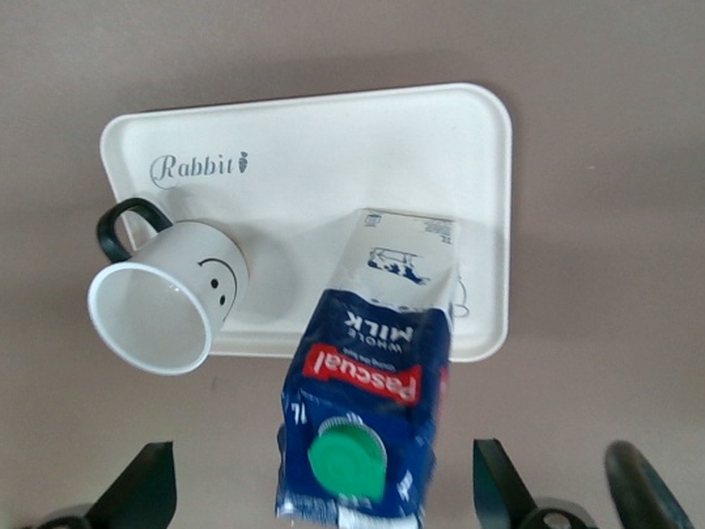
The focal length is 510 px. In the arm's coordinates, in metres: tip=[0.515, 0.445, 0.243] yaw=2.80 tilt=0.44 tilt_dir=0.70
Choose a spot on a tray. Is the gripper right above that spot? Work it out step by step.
Tray: pixel (283, 173)
Where the gripper would land: (412, 195)
Gap right in the picture ≈ -0.097 m
Gap up in the picture ≈ 0.011 m
Picture right, in the arm's axes = (cos(yaw), sin(yaw)) = (cos(2.80), sin(2.80)) = (-0.942, 0.335)
Picture up, in the arm's axes = (-sin(yaw), cos(yaw)) = (-0.335, -0.942)
Move = gap right × picture right + gap up × picture up = -0.097 × (-0.942, 0.335) + 0.011 × (-0.335, -0.942) = (0.088, -0.043) m
Goal = tip + move = (0.515, 0.445) + (0.088, -0.043) = (0.603, 0.402) m
Distance to move = √(0.088² + (-0.043)²) = 0.098 m
Lined up (within 0.02 m)? 0.098 ≥ 0.02, so no
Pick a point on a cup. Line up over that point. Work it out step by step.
Cup: pixel (164, 297)
Where the gripper would land: (412, 195)
Gap right in the picture ≈ -0.187 m
Gap up in the picture ≈ -0.080 m
Picture right, in the arm's axes = (cos(yaw), sin(yaw)) = (cos(2.80), sin(2.80)) = (-0.942, 0.335)
Picture up, in the arm's axes = (-sin(yaw), cos(yaw)) = (-0.335, -0.942)
Move = gap right × picture right + gap up × picture up = -0.187 × (-0.942, 0.335) + (-0.080) × (-0.335, -0.942) = (0.203, 0.013) m
Goal = tip + move = (0.515, 0.445) + (0.203, 0.013) = (0.718, 0.458) m
Distance to move = √(0.203² + 0.013²) = 0.203 m
Lined up before the move (within 0.02 m)? 0.203 ≥ 0.02, so no
